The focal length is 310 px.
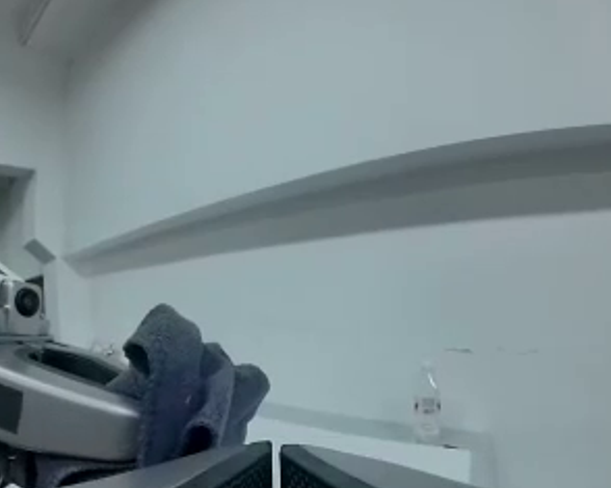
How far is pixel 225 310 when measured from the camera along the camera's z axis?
1188 mm

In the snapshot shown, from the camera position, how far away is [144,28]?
1468 millimetres

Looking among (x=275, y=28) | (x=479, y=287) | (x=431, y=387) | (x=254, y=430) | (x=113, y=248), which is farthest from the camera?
(x=113, y=248)

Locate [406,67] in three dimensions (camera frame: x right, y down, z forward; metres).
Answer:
(0.264, -0.464, 0.775)

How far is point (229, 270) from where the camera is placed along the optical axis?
3.903ft

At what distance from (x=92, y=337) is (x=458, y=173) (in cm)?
220.8

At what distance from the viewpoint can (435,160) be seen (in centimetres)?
79.9

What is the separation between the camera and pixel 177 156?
1.188 m

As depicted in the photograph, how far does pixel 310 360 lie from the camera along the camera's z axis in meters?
0.989

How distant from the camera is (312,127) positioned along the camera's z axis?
890 millimetres

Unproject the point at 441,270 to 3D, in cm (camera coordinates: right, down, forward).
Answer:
(36.9, 6.7, 82.2)

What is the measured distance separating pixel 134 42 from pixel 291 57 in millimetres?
1185

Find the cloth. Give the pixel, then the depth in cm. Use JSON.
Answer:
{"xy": [181, 385], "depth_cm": 9.6}

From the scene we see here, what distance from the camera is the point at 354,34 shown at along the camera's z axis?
2.813 feet

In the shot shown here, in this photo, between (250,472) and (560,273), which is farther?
(560,273)

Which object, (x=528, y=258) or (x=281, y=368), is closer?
(x=528, y=258)

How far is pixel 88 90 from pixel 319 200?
1887mm

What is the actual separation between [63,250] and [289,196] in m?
1.718
